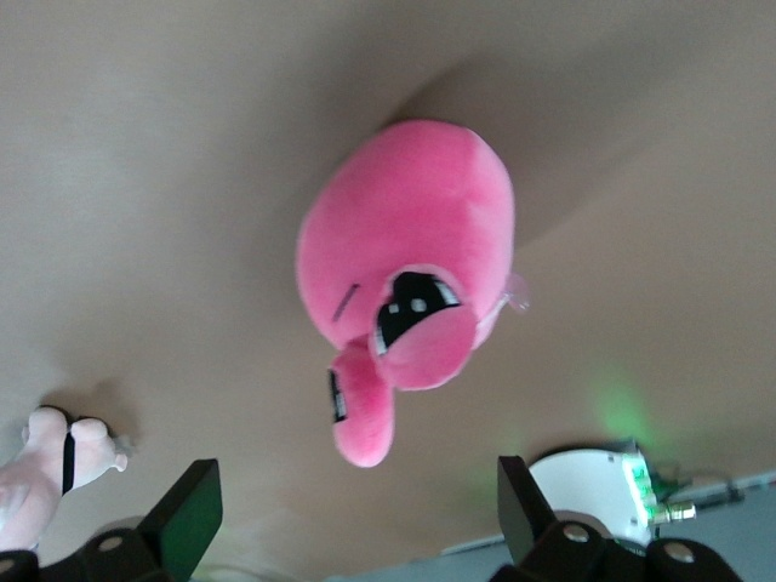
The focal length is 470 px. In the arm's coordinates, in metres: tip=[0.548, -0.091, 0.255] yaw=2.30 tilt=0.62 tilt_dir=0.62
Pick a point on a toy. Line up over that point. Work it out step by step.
Toy: at (408, 266)
Spot straight below the gripper: (386, 252)
Gap right in the image ≈ 0.012 m
Gap up in the image ≈ 0.001 m
Image right, in the arm's axes = (cos(yaw), sin(yaw)) = (cos(2.30), sin(2.30)) = (-0.666, 0.746)
Image up, in the arm's axes = (-sin(yaw), cos(yaw)) = (-0.746, -0.666)
Move = gap right · image right + gap up · image up = 0.012 · (-0.666, 0.746) + 0.001 · (-0.746, -0.666) = (-0.009, 0.008) m
Target = tip + move = (0.548, -0.091) + (-0.009, 0.008) = (0.539, -0.083) m
Length of the move = √((-0.009)² + 0.008²) = 0.012 m
Lined up before the move (within 0.02 m)? 0.012 < 0.02, so yes
